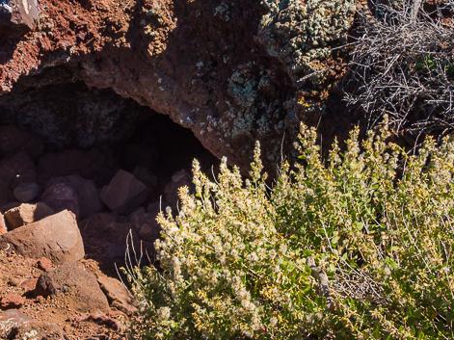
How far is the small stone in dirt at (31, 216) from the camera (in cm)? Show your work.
Opposite edges: (6, 226), (53, 209)
Actual size ≈ 38.8 cm
Size in the image = √((53 − 6)² + (226 − 209)²) = 50 px
Focal length ≈ 780 px
Depth = focal length × actual size / size in the image = 780 × 38.8 / 50 = 605.3 cm
